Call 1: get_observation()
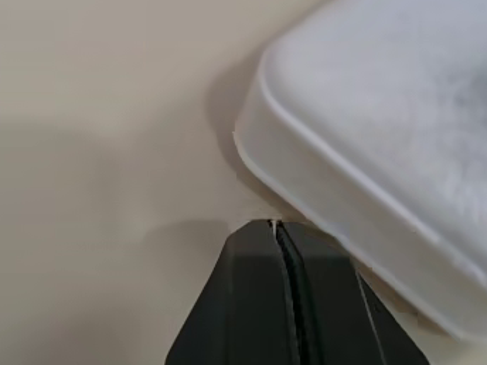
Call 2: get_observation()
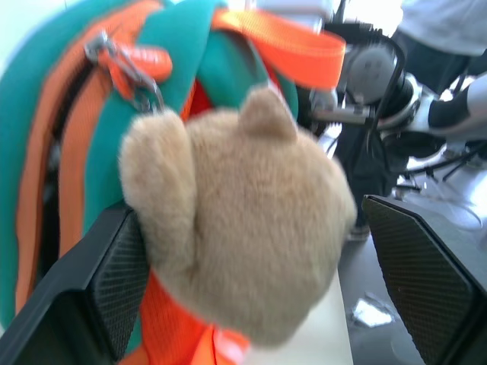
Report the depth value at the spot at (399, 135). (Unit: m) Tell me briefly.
I'd estimate 0.35 m.

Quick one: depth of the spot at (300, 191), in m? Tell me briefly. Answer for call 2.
The camera is 0.08 m from the spot at (300, 191).

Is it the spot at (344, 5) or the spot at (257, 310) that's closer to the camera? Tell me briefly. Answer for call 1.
The spot at (257, 310), it seems.

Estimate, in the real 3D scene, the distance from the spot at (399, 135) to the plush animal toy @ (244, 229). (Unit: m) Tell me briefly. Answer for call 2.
Straight line: 0.33 m.

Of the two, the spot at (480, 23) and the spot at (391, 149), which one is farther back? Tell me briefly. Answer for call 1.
I think the spot at (480, 23).

